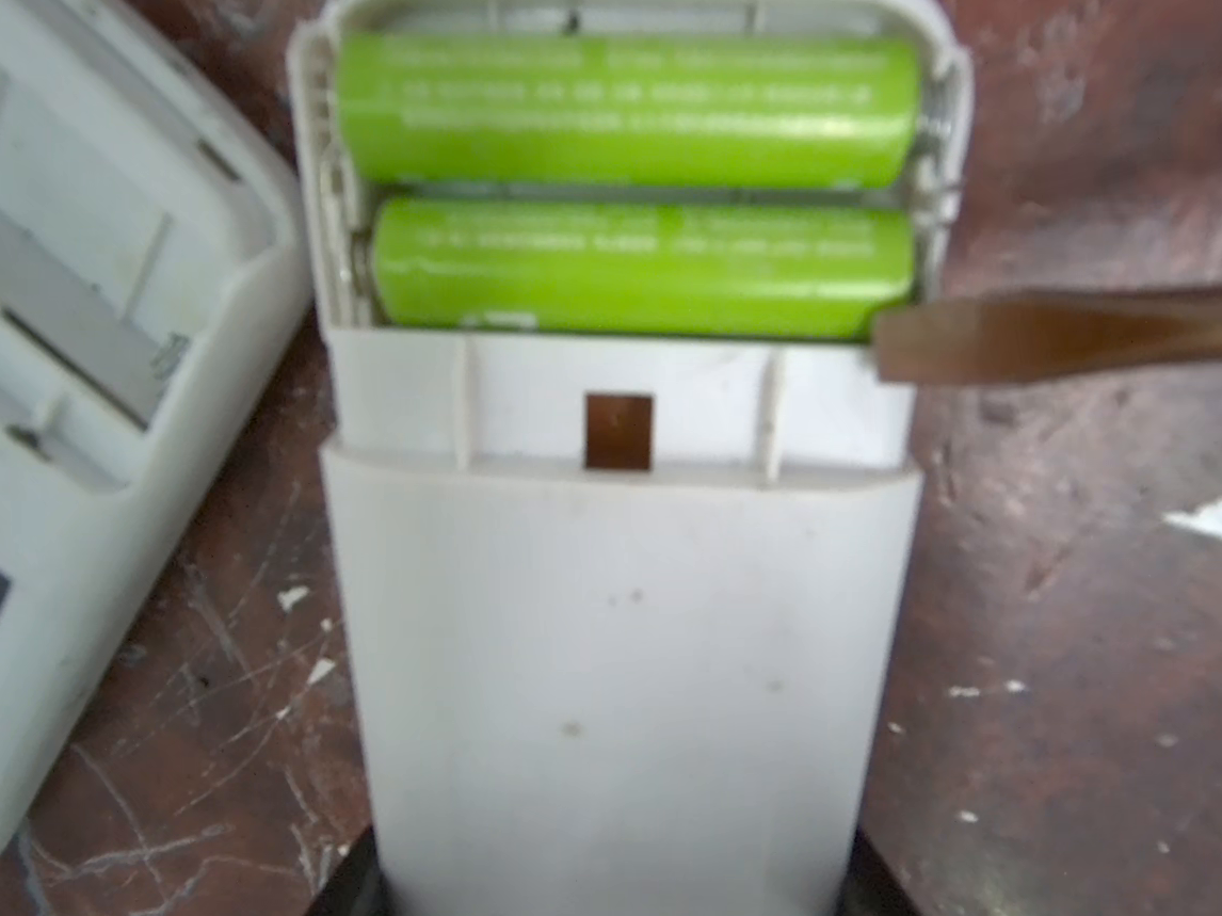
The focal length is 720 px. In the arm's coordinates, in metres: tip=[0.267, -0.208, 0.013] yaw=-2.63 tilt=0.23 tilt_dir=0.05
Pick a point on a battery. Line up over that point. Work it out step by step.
Battery: at (479, 264)
Going straight down, the gripper lands at: (624, 826)
Gap right in the picture: about -0.010 m
Gap up in the picture: about 0.073 m
Picture right, in the arm's axes = (cos(yaw), sin(yaw)) = (cos(-2.63), sin(-2.63)) = (-0.872, -0.490)
Picture up, in the arm's axes = (-sin(yaw), cos(yaw)) = (0.490, -0.872)
Move = gap right * picture right + gap up * picture up = -0.010 * (-0.872, -0.490) + 0.073 * (0.490, -0.872) = (0.044, -0.059) m
Goal = tip + move = (0.267, -0.208) + (0.044, -0.059) = (0.311, -0.267) m
Length of the move = sqrt(0.044^2 + (-0.059)^2) = 0.074 m
Lined up already (within 0.02 m)? 0.074 >= 0.02, so no
